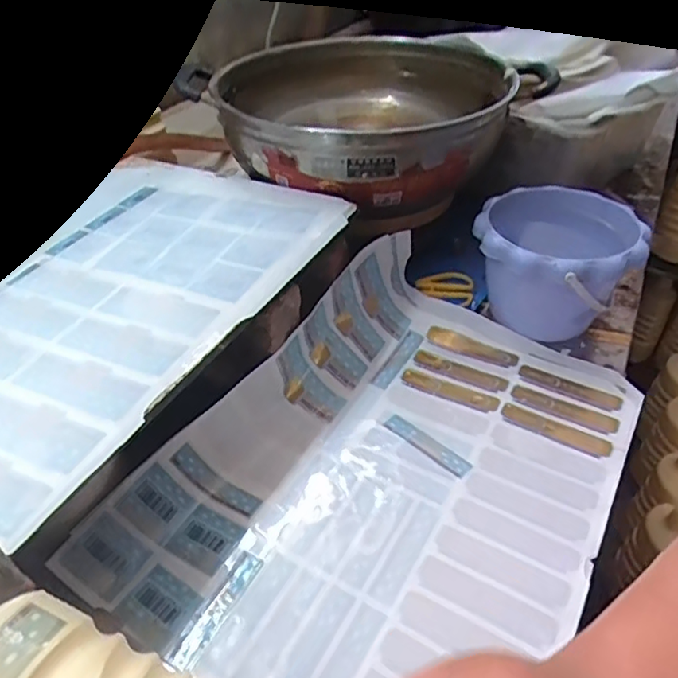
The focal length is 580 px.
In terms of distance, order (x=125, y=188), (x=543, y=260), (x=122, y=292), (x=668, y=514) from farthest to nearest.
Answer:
1. (x=668, y=514)
2. (x=125, y=188)
3. (x=543, y=260)
4. (x=122, y=292)

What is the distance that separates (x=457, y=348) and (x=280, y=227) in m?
0.215

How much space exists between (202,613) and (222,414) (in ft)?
0.485

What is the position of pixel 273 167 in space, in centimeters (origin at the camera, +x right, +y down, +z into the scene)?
(-6.4, -16.7, 56.6)

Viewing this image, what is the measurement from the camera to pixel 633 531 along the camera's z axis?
0.919 m

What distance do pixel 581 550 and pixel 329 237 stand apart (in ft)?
1.023

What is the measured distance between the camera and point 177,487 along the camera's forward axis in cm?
45.0

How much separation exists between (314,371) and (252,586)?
19.7cm

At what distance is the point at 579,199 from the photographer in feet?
1.956

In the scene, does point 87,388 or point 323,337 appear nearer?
point 87,388

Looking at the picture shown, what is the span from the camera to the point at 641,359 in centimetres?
138.8

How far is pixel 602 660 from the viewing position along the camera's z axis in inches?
9.42

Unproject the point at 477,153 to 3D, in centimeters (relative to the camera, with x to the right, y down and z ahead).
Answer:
(14.1, -18.9, 59.5)

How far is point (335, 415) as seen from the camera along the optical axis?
526mm

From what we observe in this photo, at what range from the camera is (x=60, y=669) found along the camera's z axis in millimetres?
229

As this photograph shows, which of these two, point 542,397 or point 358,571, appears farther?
point 542,397

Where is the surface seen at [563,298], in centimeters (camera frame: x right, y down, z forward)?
(20.2, -3.6, 52.4)

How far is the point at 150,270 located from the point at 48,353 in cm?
10.8

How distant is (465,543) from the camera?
1.387ft

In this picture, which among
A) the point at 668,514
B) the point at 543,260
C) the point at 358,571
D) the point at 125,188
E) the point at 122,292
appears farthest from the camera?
the point at 668,514

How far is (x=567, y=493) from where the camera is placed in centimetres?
45.7

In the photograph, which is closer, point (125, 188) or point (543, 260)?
point (543, 260)

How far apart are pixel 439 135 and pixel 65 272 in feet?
1.158
